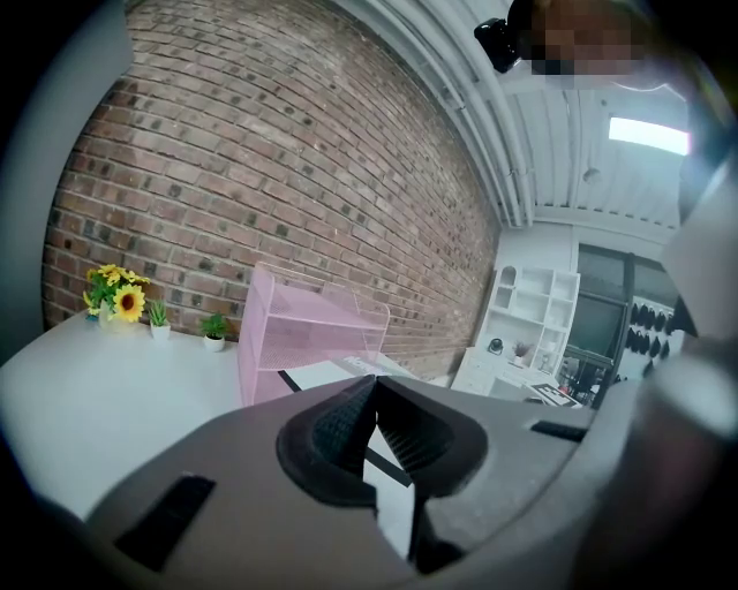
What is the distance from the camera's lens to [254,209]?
1.453ft

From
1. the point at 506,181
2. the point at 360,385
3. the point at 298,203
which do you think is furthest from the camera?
the point at 506,181

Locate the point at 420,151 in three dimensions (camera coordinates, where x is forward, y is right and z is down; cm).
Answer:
(81.2, 28.0, -80.9)

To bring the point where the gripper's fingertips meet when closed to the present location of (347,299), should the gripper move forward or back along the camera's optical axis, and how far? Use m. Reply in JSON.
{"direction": "forward", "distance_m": 0.353}

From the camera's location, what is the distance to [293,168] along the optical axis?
0.479 metres

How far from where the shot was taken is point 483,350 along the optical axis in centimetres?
170.5

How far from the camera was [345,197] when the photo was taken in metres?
0.625

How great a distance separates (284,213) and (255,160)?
196 millimetres

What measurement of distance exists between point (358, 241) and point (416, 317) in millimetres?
659

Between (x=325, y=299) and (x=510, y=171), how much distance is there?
1.970 m

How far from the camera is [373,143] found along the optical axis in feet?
2.064

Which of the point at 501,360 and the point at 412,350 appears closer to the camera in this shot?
the point at 412,350

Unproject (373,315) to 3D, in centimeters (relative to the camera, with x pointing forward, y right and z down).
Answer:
(37.5, 0.4, 4.8)

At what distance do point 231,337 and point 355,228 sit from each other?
0.608 meters

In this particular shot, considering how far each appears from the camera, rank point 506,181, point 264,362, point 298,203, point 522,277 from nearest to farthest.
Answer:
point 264,362 → point 298,203 → point 506,181 → point 522,277

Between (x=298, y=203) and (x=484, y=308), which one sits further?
(x=484, y=308)

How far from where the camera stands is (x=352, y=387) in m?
0.087

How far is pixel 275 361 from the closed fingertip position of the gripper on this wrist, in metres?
0.201

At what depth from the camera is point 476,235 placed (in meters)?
1.523

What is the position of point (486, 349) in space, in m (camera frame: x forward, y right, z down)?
(1.879, 1.425, 0.707)

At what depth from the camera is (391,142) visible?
68.3 cm

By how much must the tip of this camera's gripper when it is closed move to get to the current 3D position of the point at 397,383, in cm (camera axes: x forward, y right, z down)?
(-1.5, 0.7, 0.0)

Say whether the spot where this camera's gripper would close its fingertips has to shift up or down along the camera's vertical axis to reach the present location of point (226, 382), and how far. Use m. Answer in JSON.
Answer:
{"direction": "down", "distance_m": 0.152}

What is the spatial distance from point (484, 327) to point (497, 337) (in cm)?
19.5

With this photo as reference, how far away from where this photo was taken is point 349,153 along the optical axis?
58.3 centimetres

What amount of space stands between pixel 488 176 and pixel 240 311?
2.316m

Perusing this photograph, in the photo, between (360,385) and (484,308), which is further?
(484,308)
